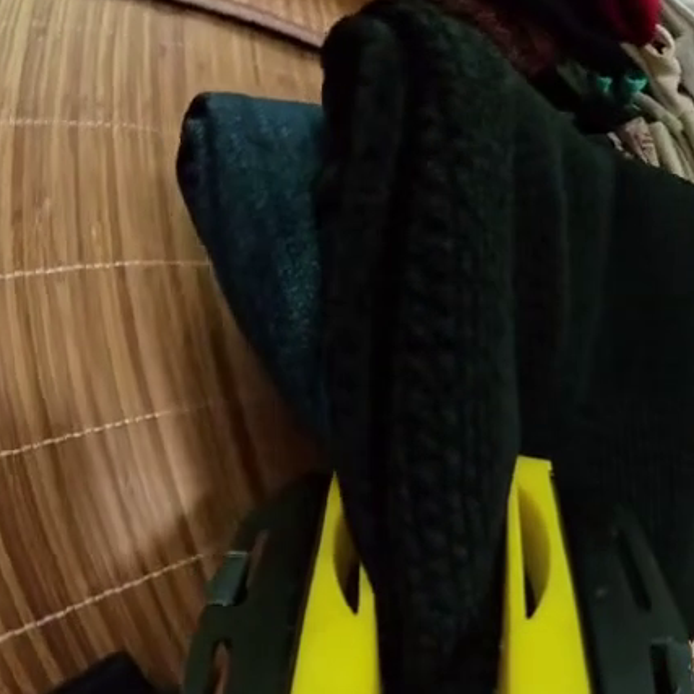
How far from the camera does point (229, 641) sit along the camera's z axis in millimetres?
69

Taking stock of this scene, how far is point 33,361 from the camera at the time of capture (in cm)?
14.0

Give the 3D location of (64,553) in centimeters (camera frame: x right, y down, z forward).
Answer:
(-9.6, 6.0, 12.7)

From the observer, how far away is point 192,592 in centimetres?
15.0

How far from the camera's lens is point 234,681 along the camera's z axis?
6.1cm

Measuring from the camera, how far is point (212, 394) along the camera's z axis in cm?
18.1

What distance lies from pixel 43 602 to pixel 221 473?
0.081 metres

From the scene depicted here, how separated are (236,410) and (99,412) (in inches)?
2.17

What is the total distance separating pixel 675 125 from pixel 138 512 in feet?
2.002

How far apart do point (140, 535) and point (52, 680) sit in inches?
2.34

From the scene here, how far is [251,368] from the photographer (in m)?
0.195

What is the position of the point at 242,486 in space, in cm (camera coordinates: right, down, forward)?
(-4.3, 5.4, 17.7)

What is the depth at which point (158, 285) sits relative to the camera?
7.02 inches

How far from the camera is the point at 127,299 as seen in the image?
0.553 feet

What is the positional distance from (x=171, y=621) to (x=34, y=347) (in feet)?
0.350

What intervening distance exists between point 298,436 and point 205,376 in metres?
0.049

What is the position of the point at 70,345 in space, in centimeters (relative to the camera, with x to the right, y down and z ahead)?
(-9.7, -0.5, 15.0)

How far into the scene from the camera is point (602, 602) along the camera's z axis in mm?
64
